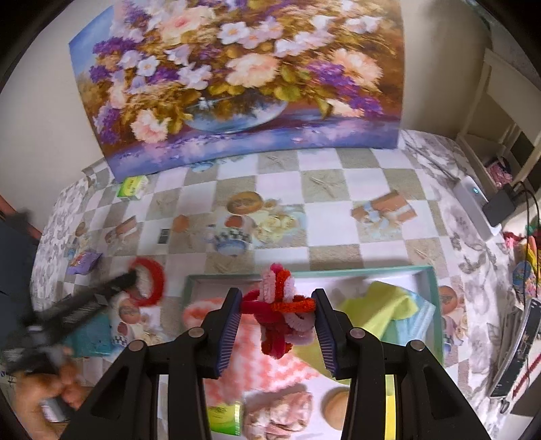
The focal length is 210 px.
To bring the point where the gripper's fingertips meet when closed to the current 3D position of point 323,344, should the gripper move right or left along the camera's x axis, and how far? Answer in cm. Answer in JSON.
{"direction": "right", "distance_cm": 2.1}

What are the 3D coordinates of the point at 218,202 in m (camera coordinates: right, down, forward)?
(-0.084, -0.054, 0.304)

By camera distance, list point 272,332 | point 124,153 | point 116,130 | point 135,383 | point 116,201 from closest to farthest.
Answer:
point 135,383, point 272,332, point 116,130, point 124,153, point 116,201

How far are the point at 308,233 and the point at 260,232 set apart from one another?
6.3 centimetres

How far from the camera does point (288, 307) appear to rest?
98 mm

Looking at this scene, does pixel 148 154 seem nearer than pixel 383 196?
No

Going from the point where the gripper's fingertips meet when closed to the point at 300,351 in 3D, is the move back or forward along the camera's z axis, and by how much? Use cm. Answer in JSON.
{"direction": "forward", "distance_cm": 5.5}

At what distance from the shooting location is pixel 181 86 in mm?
241

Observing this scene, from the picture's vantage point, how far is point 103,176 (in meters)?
0.40

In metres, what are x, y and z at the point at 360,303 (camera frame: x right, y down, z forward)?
(0.092, 0.068, 0.198)

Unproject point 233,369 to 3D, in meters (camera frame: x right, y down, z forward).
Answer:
(-0.035, 0.113, 0.152)

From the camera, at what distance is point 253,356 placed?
16.1cm

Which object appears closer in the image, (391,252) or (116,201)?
(391,252)

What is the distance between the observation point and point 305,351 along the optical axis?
180 millimetres

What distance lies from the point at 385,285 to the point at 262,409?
0.594 ft

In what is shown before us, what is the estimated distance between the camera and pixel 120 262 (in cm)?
28.6

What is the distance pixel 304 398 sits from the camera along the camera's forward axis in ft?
0.54

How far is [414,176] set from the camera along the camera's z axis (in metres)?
0.28

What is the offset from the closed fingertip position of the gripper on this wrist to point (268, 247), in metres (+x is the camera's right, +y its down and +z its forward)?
(-0.008, -0.025, 0.134)

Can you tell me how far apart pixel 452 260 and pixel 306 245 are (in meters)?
0.22

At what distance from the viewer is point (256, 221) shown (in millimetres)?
281

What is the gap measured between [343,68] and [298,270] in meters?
0.30

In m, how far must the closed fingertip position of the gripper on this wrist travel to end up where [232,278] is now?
0.11

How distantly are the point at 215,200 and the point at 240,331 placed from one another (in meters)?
0.21

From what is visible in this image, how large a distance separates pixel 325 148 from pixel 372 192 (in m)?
0.12

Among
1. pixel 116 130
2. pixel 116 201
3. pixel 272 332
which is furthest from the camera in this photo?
pixel 116 201

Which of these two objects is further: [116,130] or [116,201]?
[116,201]
